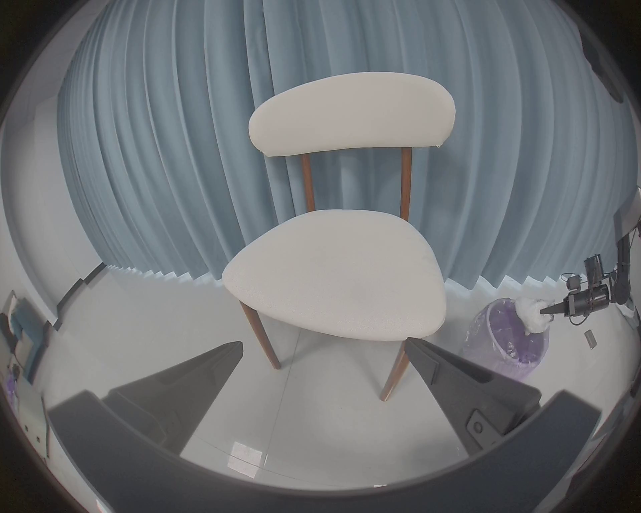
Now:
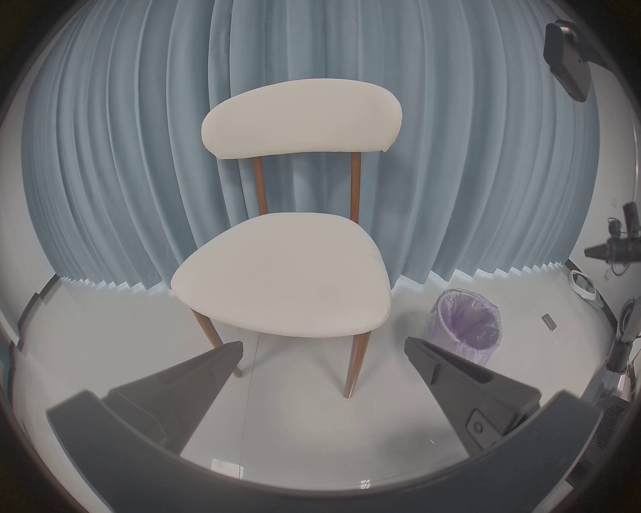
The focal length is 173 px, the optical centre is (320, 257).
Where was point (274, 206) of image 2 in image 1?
[321, 203]
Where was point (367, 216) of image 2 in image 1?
[416, 215]
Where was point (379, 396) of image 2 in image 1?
[414, 403]
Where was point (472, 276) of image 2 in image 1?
[521, 284]
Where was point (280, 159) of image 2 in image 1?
[327, 155]
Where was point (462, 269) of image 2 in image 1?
[512, 275]
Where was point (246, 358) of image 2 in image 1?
[286, 352]
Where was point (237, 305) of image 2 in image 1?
[289, 302]
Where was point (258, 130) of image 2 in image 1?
[306, 127]
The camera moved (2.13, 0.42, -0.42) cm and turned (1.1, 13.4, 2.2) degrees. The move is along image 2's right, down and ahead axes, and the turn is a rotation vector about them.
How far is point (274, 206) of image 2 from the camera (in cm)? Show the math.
Same point in image 1: (321, 203)
Lens distortion: small
Corrected for the turn = (321, 203) rotated by (-1.1, -13.4, -2.2) degrees = (278, 206)
Parallax in x = 278 − 274 = 4 px, too small to triangulate
Depth ≈ 63.2 cm
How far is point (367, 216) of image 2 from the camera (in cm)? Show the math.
Same point in image 1: (416, 215)
Lens distortion: too large to triangulate
Depth ≈ 68.3 cm
